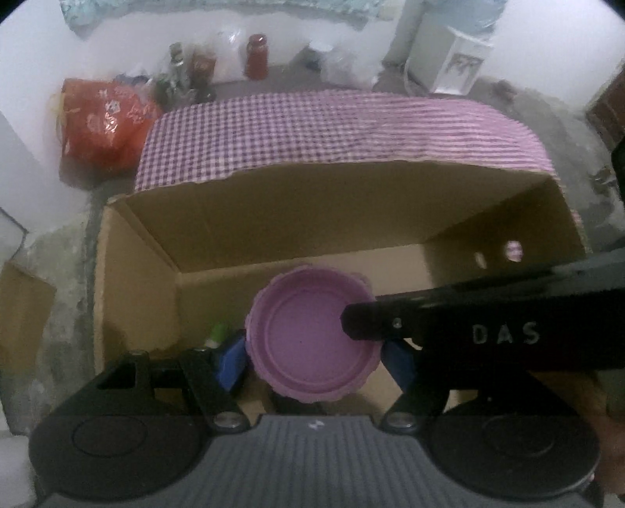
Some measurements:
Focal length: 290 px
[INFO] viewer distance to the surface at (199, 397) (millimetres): 69
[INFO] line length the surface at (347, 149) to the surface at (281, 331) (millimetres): 234
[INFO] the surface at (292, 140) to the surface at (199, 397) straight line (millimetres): 295
